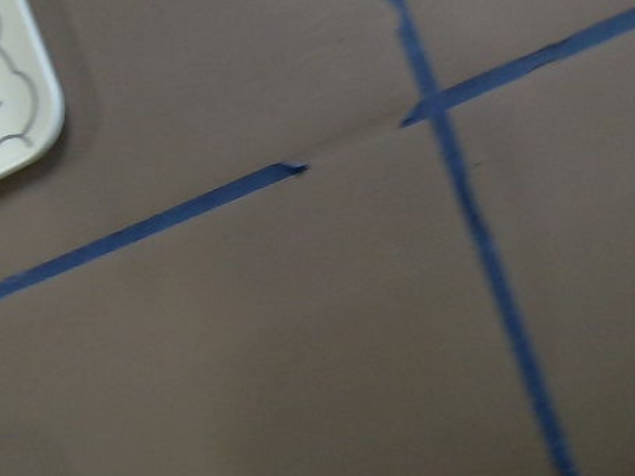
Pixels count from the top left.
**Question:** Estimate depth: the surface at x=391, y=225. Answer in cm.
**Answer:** I'd estimate 35.2 cm.

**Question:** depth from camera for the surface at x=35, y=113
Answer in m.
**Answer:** I'd estimate 0.385 m.

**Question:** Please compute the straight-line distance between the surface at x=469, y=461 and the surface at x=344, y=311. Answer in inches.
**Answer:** approx 4.1 in

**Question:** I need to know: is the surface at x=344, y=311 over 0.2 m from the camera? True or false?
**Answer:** true

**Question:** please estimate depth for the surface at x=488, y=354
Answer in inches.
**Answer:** Its depth is about 13.5 in.

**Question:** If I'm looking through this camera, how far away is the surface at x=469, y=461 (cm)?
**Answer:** 34.2 cm from the camera.

